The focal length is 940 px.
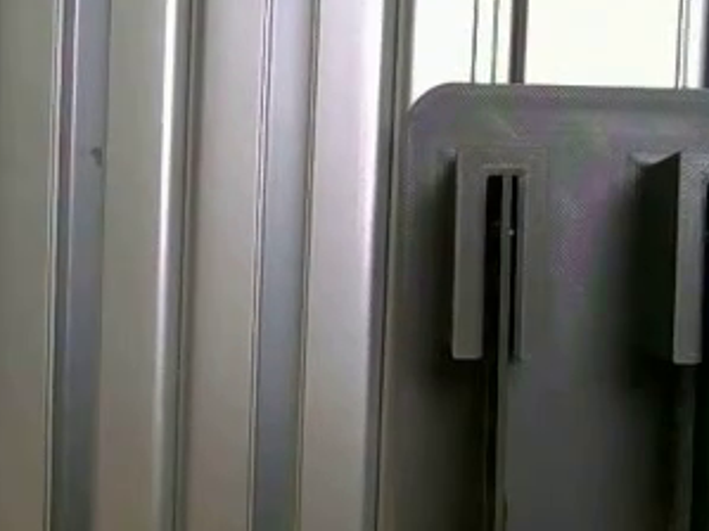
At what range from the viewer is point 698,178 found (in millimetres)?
149

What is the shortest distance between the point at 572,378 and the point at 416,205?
4.4cm

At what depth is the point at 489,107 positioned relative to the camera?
0.18m

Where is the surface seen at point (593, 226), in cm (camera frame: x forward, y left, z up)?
(17.4, -4.5, 0.7)

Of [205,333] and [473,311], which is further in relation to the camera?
[205,333]

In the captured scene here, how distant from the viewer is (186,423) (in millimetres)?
185

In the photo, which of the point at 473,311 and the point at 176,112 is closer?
the point at 473,311

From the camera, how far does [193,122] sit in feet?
0.61

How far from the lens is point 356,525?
7.12 inches

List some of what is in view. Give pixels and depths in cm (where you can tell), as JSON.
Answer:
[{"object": "grey holder", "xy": [608, 527], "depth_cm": 17.1}, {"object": "ram", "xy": [494, 411]}]

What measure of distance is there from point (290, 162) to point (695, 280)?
81 mm

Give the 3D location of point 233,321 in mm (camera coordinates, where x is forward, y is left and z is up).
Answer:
(184, 23, -11)

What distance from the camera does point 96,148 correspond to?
0.620ft

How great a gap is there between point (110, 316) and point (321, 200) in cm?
4.7

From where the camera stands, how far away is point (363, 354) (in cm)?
18.2

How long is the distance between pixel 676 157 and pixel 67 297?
0.12m

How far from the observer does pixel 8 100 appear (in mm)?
189
